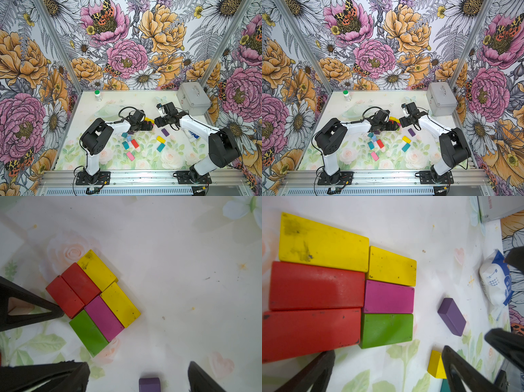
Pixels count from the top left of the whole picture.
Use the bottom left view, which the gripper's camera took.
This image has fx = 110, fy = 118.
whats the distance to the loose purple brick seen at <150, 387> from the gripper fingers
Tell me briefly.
8.6 cm.
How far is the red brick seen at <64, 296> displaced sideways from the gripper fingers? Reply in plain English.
11.2 cm left to line up with the red brick seen at <64, 296>.
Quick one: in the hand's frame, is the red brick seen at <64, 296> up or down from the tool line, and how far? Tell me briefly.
A correction of 1.7 cm up.
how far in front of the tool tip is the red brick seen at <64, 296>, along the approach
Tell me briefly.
Approximately 9.5 cm.
